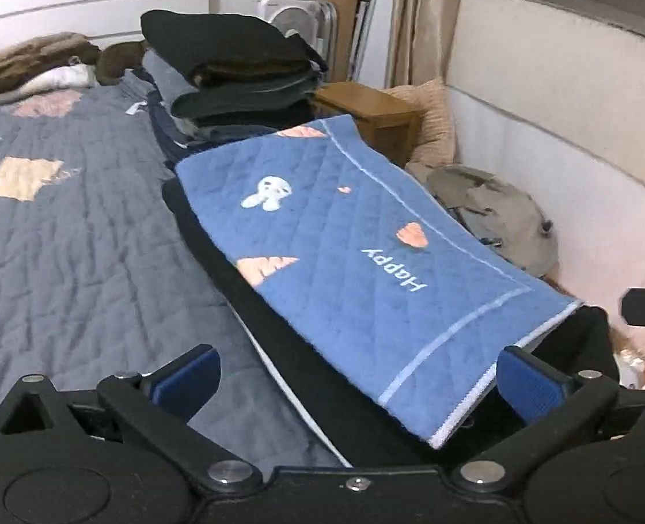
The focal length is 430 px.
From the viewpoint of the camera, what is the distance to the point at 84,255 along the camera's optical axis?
0.49 meters

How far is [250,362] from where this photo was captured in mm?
393

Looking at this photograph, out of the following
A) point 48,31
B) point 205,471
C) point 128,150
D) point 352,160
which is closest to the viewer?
point 205,471

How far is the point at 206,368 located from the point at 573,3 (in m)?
1.31

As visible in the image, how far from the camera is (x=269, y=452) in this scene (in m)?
0.32

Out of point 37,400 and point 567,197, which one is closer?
point 37,400

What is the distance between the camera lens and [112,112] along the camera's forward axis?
0.97m

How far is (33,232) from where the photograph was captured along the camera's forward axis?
1.722 feet

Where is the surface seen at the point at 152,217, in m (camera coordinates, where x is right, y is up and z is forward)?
(-0.243, 0.060, 0.580)

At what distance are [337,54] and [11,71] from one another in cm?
126.1

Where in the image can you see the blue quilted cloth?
(346, 260)

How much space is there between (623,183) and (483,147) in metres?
0.48

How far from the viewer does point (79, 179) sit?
2.180 feet

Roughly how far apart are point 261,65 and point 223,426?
1.802ft

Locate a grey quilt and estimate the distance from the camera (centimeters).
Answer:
(29,237), 51.3 centimeters

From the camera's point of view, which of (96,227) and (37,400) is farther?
(96,227)

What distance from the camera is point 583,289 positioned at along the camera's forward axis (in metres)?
1.09

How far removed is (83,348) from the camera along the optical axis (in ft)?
1.23

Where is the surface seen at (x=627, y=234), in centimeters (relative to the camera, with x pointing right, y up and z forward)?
(81.3, 6.6, 94.2)
